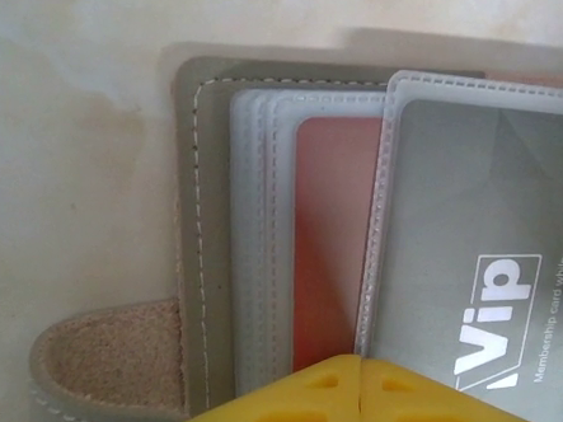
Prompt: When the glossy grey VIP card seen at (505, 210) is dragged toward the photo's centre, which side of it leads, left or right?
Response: Left.

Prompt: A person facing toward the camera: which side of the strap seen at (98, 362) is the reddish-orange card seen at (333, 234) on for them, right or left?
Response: Left.

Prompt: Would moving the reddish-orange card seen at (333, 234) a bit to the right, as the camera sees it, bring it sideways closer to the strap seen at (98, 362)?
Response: No.

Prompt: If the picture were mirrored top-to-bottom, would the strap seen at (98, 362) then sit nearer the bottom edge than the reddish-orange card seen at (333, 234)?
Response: No.

